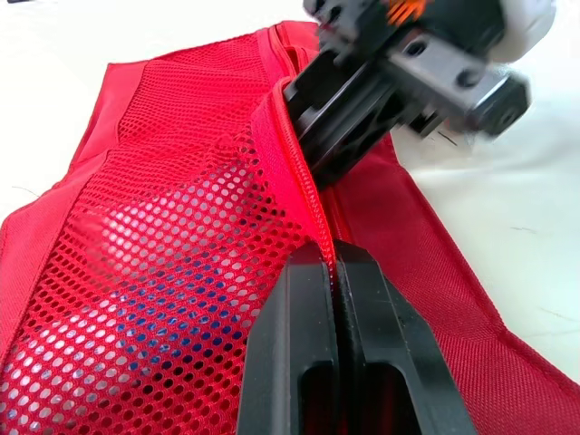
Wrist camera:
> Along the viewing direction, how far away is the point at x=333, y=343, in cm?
5.9
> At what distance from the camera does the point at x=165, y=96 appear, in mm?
213
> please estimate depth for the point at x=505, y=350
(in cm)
10.4
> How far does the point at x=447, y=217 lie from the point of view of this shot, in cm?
13.8
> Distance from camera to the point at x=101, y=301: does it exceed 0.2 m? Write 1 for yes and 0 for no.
0
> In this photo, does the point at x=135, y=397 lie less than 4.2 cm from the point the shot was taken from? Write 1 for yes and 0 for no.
0
